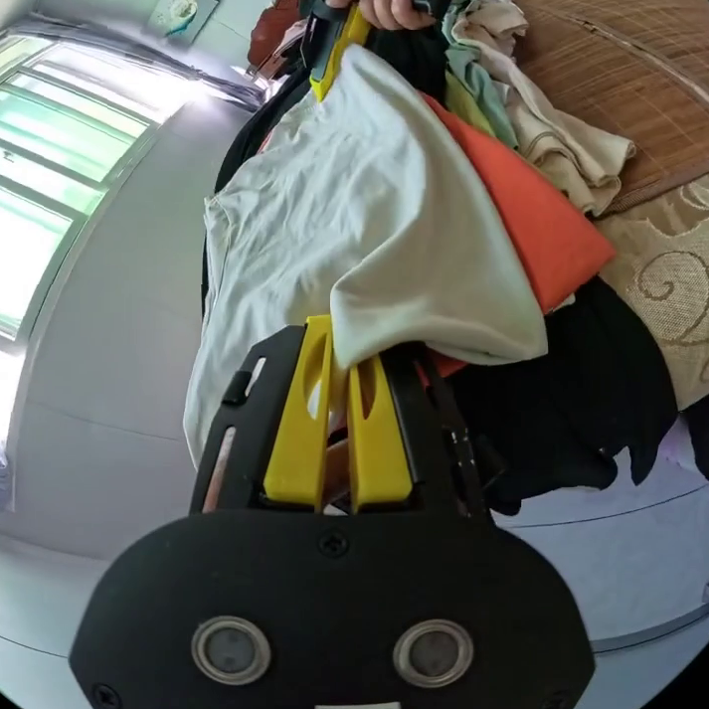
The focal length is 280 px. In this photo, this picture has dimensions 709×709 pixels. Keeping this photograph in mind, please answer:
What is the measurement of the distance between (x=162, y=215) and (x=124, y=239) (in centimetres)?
29.5

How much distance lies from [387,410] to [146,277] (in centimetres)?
163.8

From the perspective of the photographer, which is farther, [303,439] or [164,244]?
[164,244]

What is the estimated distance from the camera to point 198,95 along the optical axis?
157.7cm

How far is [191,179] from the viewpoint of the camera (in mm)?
1479

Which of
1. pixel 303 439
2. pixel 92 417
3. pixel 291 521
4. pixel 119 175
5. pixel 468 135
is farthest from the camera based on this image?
pixel 119 175

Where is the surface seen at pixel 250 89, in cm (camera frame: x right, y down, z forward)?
(-91.6, -238.9, 173.0)

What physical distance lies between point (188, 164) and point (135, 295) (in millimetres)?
1081

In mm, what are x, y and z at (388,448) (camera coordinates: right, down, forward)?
(9, 26, 75)

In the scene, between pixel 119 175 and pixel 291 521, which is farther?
pixel 119 175

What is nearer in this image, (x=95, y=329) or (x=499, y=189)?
(x=499, y=189)

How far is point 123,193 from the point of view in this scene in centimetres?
113.5

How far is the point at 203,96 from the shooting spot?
1614 mm

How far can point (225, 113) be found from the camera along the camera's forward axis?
5.775ft

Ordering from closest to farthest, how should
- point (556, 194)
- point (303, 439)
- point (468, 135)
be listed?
1. point (303, 439)
2. point (556, 194)
3. point (468, 135)

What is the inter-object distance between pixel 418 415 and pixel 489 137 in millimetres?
260

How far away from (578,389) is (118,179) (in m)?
2.135

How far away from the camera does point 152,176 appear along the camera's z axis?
1.277 meters

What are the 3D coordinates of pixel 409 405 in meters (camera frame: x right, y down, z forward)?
(0.017, 0.016, 0.086)

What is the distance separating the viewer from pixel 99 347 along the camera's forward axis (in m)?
0.991

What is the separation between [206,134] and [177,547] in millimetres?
2611

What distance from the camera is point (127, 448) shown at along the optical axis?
3.311 feet

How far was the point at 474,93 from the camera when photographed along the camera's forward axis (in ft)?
0.785
